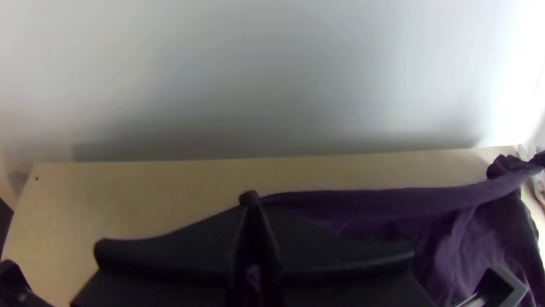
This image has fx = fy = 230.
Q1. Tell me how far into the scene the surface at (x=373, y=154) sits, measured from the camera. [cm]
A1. 26.7 centimetres.

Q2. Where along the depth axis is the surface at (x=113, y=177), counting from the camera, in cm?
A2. 20.0 centimetres.

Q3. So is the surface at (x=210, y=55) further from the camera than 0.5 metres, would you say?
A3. No.

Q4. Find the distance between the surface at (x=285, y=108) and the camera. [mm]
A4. 323 millimetres.

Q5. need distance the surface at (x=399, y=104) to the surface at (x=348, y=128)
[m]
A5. 0.112 metres.

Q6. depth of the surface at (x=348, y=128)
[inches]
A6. 14.6 inches.

